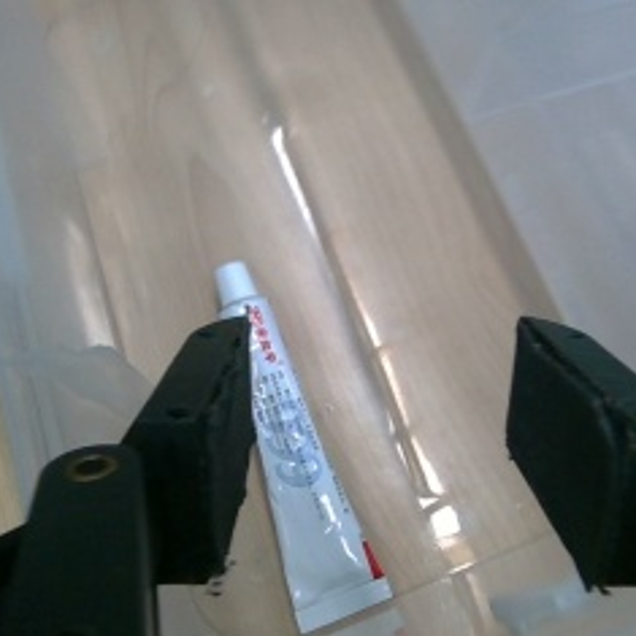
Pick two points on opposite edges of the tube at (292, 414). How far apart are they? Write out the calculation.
True size ≈ 12.2 cm
Endpoints: (261, 296), (346, 615)
Apparent size = √((346 - 261)² + (615 - 296)²) = 330 px
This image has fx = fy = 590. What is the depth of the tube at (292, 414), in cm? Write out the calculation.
Depth = focal length · true size / apparent size = 590 · 12.2 / 330 = 21.8 cm
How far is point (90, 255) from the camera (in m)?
0.245
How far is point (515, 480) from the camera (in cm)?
22.4
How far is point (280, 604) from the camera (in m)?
0.209
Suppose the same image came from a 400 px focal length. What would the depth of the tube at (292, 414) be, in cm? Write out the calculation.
Depth = focal length · true size / apparent size = 400 · 12.2 / 330 = 14.8 cm
